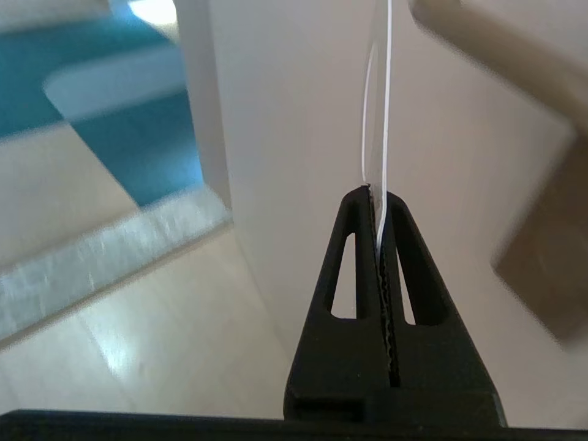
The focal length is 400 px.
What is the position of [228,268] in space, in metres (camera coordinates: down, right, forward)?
(0.151, -0.206, 1.272)

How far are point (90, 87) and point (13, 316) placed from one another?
116.9cm

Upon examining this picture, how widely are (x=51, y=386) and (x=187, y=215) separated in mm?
612

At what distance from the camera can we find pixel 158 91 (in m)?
1.912

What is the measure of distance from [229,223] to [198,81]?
475 mm

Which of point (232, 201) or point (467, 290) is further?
point (232, 201)

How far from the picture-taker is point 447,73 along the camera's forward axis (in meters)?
0.246

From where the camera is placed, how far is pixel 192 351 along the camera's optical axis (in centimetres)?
109.8

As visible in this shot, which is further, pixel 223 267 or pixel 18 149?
pixel 18 149

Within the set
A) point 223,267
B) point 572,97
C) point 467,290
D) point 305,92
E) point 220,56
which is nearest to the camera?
point 572,97

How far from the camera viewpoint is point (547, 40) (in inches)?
6.83

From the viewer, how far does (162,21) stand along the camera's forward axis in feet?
7.865

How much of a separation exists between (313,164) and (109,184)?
117.8 centimetres

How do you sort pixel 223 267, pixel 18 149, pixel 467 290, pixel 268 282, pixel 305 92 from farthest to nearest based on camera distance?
pixel 18 149, pixel 223 267, pixel 268 282, pixel 305 92, pixel 467 290

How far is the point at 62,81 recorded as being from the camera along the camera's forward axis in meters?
1.948

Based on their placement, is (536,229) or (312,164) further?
(312,164)

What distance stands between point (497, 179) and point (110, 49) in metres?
2.373

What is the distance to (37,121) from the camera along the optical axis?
173.9 centimetres

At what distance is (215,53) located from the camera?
91.7cm

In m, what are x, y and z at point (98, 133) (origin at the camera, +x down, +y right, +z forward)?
(-0.356, -0.794, 1.692)

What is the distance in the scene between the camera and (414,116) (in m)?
0.290

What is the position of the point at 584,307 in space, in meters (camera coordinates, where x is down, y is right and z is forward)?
(0.042, 0.142, 0.179)

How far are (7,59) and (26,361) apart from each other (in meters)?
1.657
